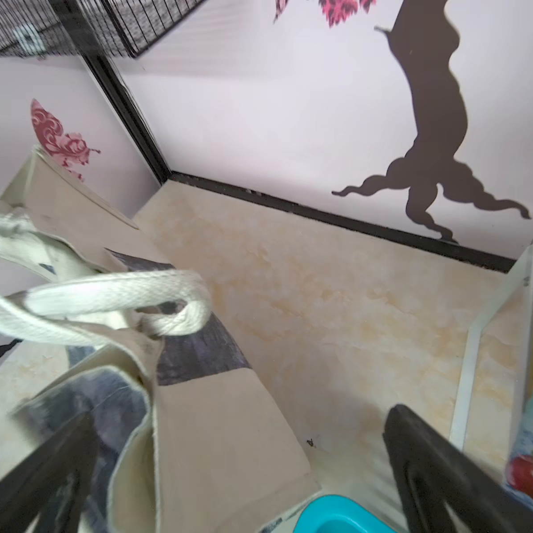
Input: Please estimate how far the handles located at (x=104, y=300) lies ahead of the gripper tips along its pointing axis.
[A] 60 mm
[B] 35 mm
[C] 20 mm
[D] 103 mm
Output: A
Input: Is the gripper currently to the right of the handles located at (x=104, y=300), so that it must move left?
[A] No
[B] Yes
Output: B
